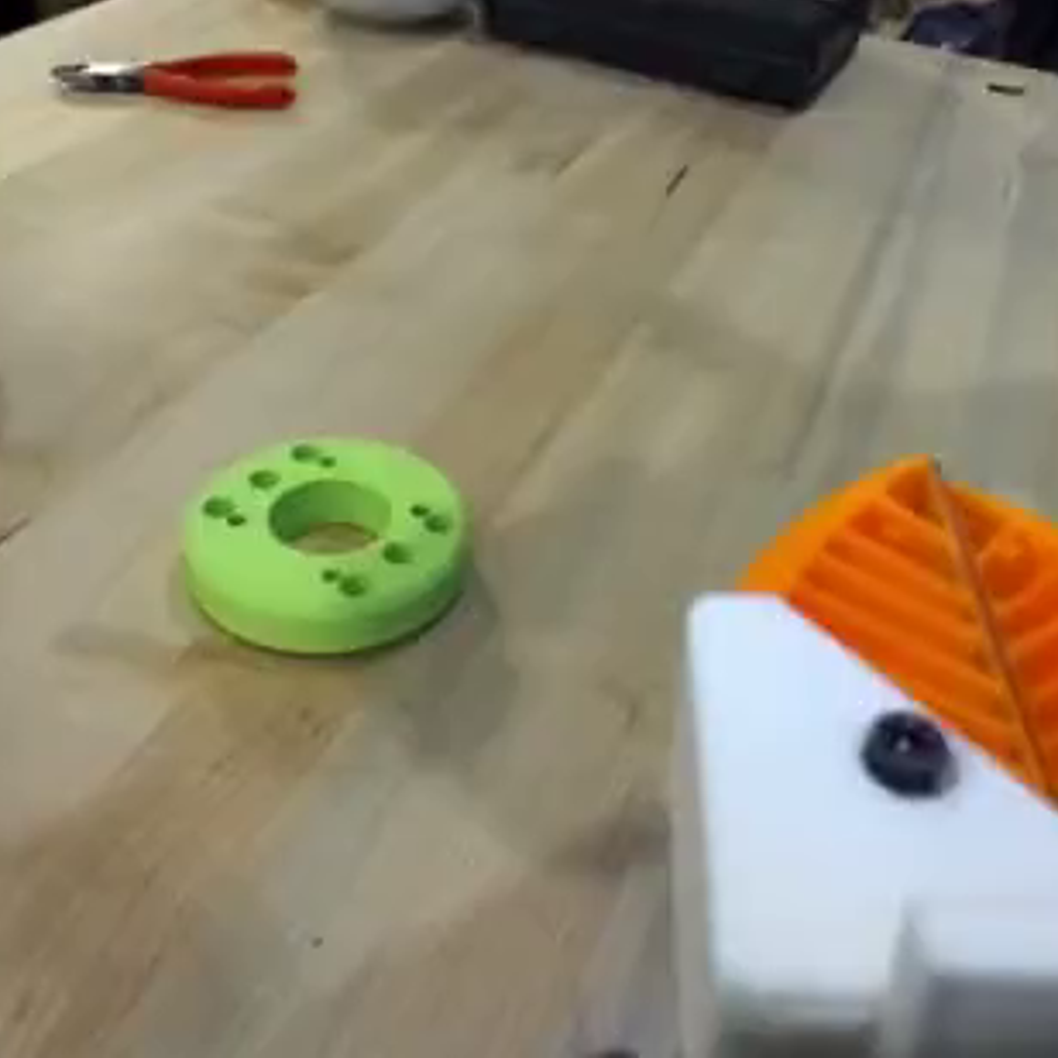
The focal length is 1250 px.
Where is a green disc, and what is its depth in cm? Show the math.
Location: (331, 527)
Edge pixels: (183, 547), (465, 547)
Apparent size = 465 - 183 = 282 px
True size ≈ 8.5 cm
Depth = focal length * true size / apparent size = 1250 * 8.5 / 282 = 37.7 cm
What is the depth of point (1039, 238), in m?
0.67
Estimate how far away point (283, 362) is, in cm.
50.1
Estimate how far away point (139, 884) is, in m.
0.31
